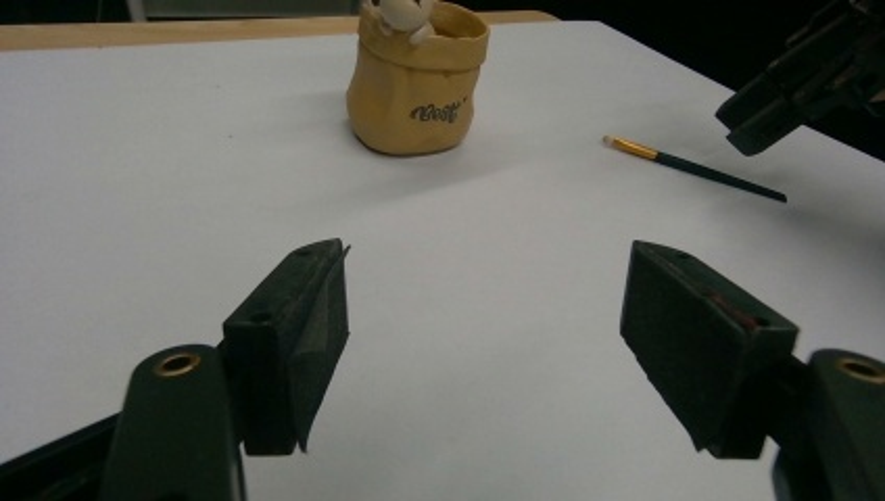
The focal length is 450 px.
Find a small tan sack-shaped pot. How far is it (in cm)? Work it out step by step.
Location: (418, 88)
Edge pixels: (355, 68), (474, 88)
Size in pixels = √((474 − 355)² + (88 − 68)²) = 121 px
Real size ≈ 7.4 cm
Depth = focal length × real size / size in pixels = 450 × 7.4 / 121 = 27.5 cm
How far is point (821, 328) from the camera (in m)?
0.257
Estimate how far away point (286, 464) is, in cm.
15.2
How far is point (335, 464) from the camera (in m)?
0.155
